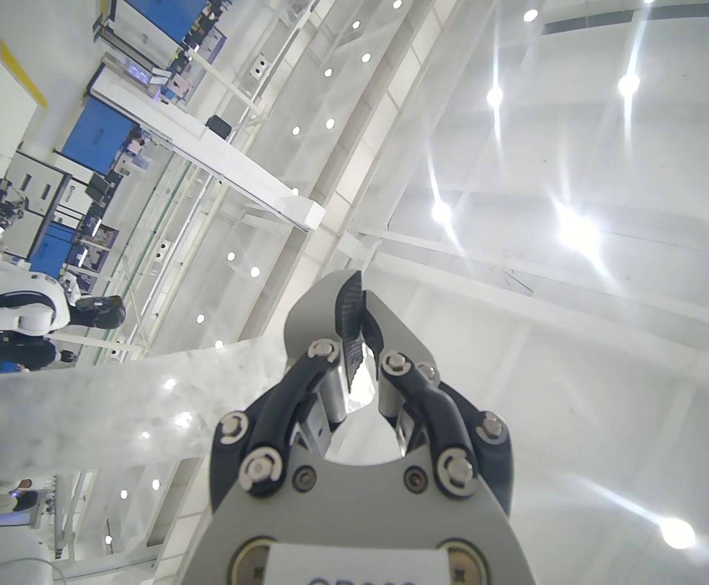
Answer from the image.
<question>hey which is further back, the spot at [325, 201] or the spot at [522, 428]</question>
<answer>the spot at [325, 201]</answer>
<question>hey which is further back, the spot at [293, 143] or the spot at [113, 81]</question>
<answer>the spot at [293, 143]</answer>
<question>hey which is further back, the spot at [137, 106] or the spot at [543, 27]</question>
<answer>the spot at [543, 27]</answer>
